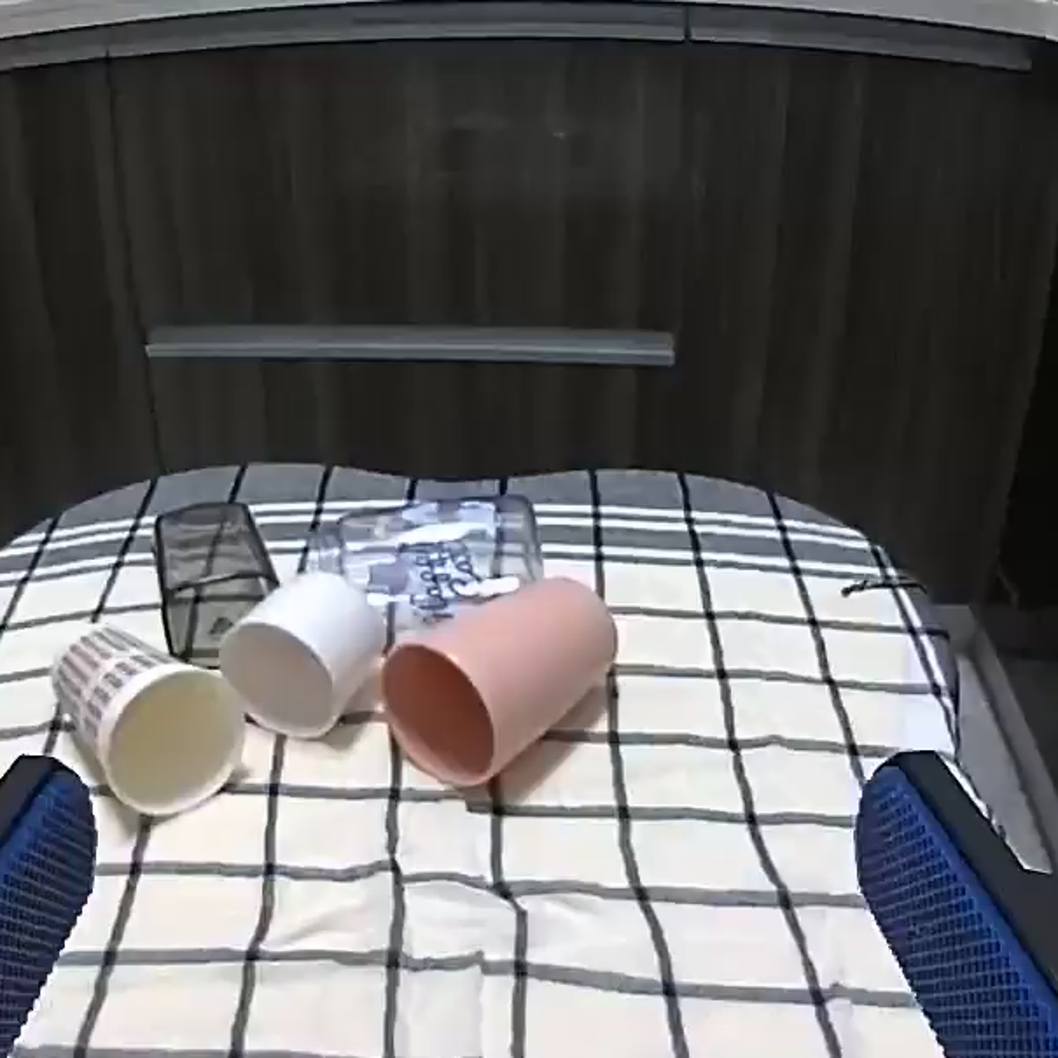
Query: Can you tell me if the white cup near (298, 658) is right or left of the pink cup near (511, 642) in this shot?
Result: left
Query: If the gripper fingers can only open to 2.8 centimeters, is the pink cup near (511, 642) narrow enough to fit between them?
Result: Nope
